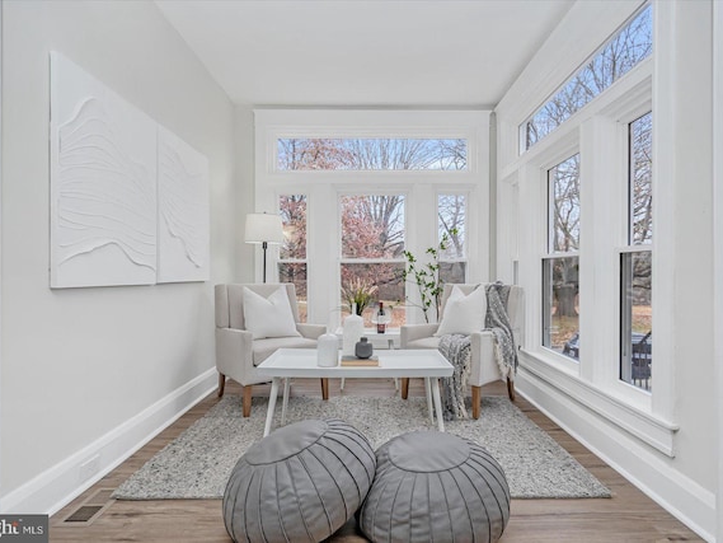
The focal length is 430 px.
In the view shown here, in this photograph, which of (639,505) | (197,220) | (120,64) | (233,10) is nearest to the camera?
(639,505)

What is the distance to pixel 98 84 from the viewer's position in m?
2.17

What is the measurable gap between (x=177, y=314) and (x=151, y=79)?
5.16 ft

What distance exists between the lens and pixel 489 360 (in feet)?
10.0

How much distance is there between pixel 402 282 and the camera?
15.0 feet

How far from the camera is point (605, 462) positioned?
2264mm

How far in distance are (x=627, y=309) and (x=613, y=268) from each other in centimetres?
25

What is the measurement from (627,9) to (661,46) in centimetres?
53

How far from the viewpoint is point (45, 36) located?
6.06ft

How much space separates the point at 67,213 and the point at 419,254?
324 cm

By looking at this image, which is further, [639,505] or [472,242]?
[472,242]

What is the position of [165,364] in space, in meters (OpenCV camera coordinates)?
(-1.32, 0.63, 2.90)

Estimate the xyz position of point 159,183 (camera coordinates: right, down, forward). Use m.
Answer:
(-1.31, -0.57, 2.77)

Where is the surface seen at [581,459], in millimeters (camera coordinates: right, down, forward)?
(1202, 1027, 2310)

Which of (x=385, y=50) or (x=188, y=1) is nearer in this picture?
(x=188, y=1)

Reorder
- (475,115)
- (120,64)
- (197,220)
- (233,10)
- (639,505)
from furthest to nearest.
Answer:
(475,115)
(197,220)
(233,10)
(120,64)
(639,505)

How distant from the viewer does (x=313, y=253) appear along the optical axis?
454cm

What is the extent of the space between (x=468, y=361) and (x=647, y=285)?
1.22m

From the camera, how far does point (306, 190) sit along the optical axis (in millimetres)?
4524

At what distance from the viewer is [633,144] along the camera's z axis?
242 centimetres

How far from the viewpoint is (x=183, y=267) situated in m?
3.13

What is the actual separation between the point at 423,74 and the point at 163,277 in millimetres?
2700
